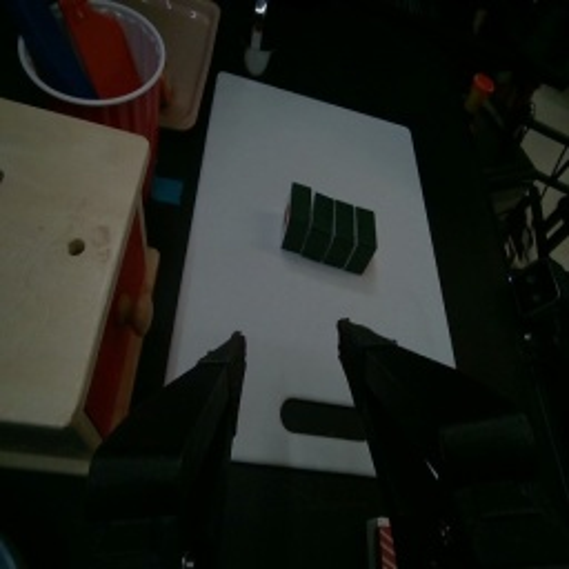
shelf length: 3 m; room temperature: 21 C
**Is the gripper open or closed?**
open

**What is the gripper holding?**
nothing

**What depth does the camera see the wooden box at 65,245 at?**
18.5 centimetres

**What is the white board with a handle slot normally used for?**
cutting food on

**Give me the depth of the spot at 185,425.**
8.1 centimetres

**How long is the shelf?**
3 m

